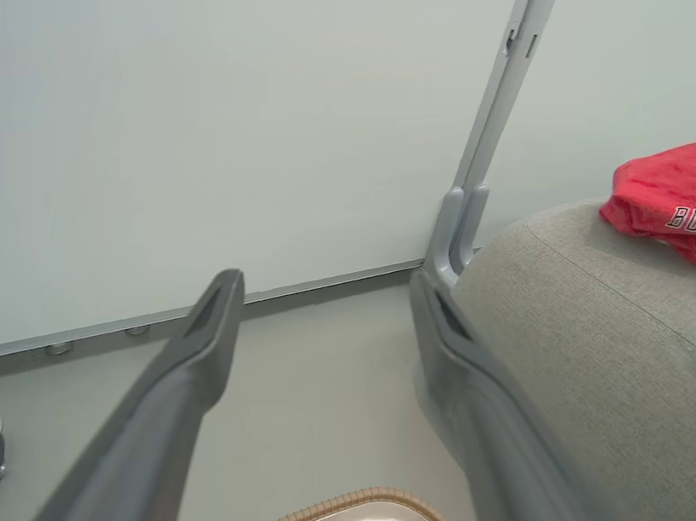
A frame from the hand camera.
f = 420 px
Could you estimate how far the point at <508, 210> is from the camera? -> About 90.9 centimetres.
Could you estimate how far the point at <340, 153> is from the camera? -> About 60.5 centimetres.
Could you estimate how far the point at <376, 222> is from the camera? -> About 72.7 centimetres.
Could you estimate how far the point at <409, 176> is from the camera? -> About 70.5 centimetres.
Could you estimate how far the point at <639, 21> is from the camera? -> About 77.0 centimetres.
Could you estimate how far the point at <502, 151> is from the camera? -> About 79.2 centimetres.
